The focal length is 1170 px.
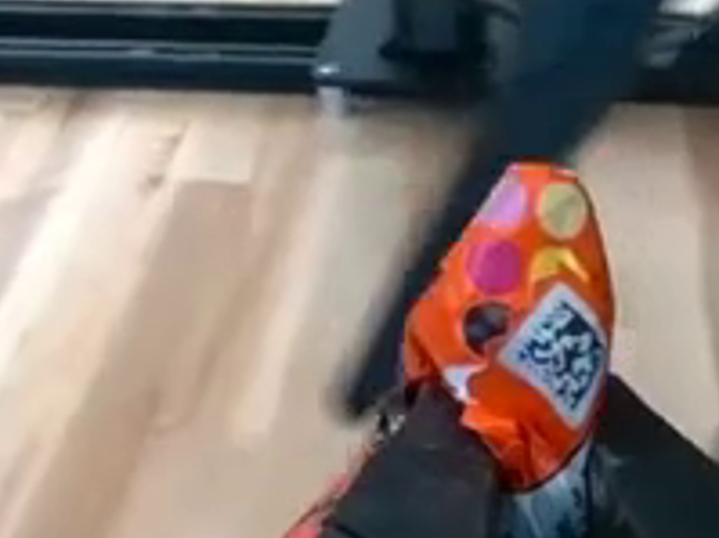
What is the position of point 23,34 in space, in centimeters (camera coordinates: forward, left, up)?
(74.0, 21.0, 14.8)

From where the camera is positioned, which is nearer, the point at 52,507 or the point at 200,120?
the point at 52,507

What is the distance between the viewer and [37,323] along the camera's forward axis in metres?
0.521

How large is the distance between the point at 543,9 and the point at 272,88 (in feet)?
1.817

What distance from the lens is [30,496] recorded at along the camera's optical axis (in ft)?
1.452

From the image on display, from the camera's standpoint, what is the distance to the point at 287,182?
59.6 cm

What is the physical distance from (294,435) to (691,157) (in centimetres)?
27.0

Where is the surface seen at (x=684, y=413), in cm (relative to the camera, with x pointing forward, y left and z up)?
(45.4, -12.7, -5.6)

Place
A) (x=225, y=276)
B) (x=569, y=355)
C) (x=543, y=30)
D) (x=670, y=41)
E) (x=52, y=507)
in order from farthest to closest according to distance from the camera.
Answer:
(x=670, y=41), (x=225, y=276), (x=52, y=507), (x=543, y=30), (x=569, y=355)

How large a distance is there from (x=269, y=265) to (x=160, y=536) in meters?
0.158

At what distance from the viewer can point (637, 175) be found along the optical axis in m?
0.585

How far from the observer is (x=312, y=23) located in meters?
0.705

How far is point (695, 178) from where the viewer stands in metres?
0.579

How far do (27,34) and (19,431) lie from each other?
0.352 m

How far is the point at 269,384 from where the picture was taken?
0.481 meters

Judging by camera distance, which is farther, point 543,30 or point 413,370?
point 543,30

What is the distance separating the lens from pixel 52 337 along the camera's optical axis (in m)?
0.514

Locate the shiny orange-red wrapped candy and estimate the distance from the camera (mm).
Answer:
[518, 315], 95 mm
